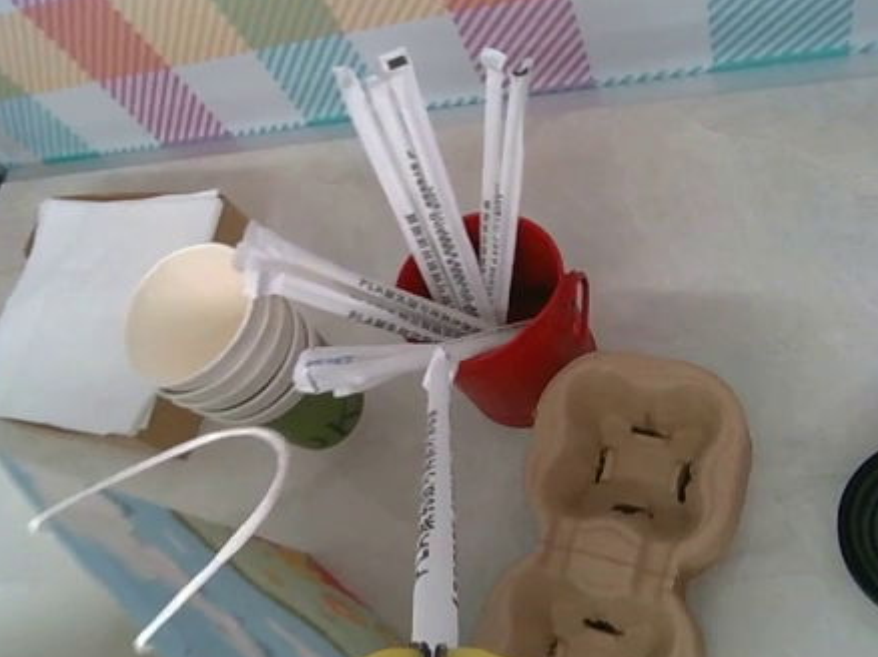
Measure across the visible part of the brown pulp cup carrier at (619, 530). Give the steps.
Real size ≈ 9.2 cm
Endpoints: (534, 508), (718, 557)
Size in the image = √((718 - 534)² + (557 - 508)²) = 190 px
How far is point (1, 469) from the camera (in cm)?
32.5
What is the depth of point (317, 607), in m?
0.427
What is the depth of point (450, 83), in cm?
63.9
